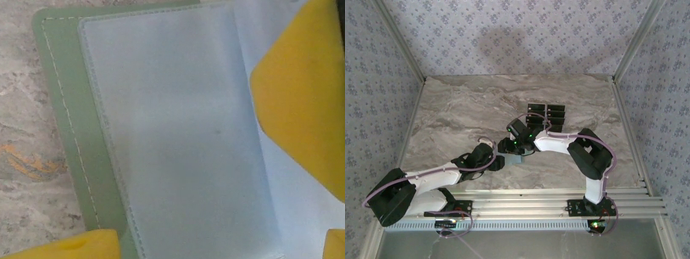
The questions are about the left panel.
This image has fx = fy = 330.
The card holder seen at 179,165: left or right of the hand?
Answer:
Should be left.
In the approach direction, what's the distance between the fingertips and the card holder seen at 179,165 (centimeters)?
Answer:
That'd be 2.8 centimeters.
